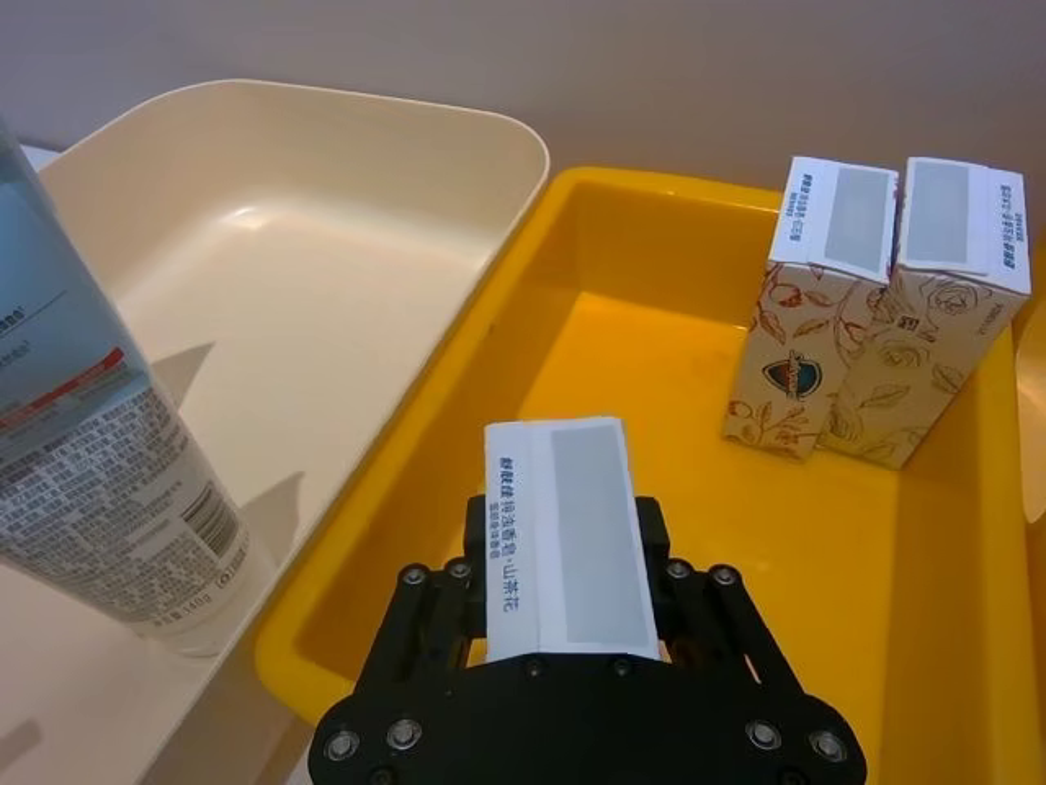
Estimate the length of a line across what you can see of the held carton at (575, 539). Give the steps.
Physical span ≈ 3.4 cm
Edges: (487, 542), (639, 537)
Span in pixels = √((639 − 487)² + (542 − 537)²) = 152 px
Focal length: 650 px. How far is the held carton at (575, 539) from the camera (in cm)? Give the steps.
Depth = focal length × physical span ÷ span in pixels = 650 × 3.4 ÷ 152 = 14.5 cm
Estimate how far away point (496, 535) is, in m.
0.145
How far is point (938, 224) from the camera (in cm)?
19.7
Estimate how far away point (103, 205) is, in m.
0.346
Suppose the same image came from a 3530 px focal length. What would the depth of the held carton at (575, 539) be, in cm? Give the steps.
Depth = focal length × physical span ÷ span in pixels = 3530 × 3.4 ÷ 152 = 79.0 cm
